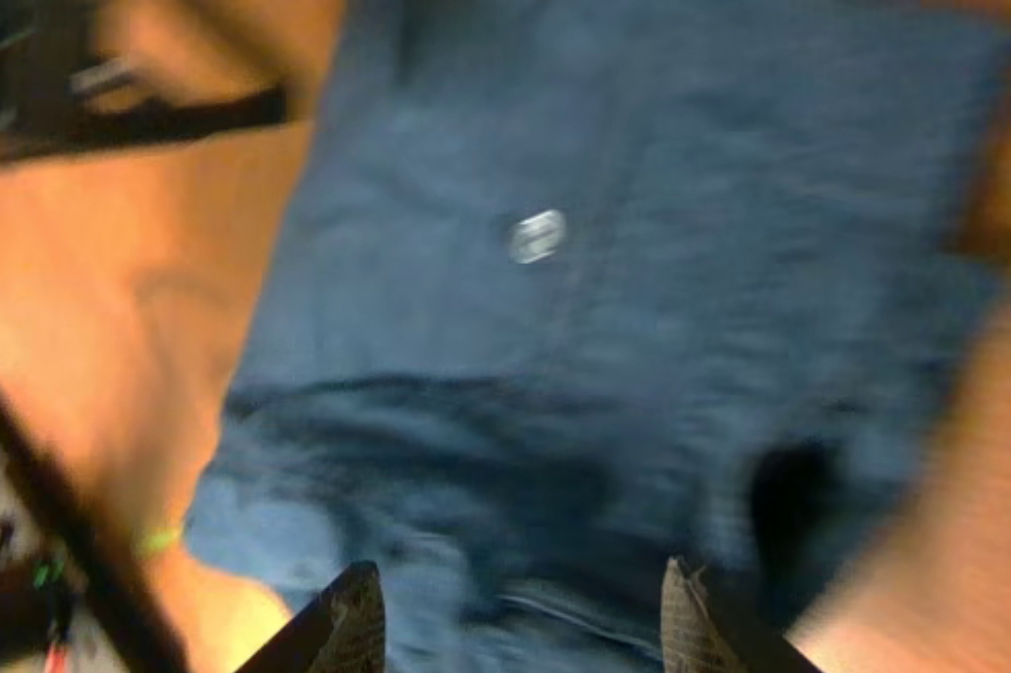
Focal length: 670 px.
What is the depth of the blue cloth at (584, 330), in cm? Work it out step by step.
True size: about 24.3 cm
Opposite edges: (280, 235), (923, 436)
Size in pixels = sqrt((923 - 280)^2 + (436 - 235)^2) = 674 px
Distance = focal length * true size / size in pixels = 670 * 24.3 / 674 = 24.2 cm
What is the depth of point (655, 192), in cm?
21.0
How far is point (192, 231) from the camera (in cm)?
37.5
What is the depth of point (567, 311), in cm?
22.7
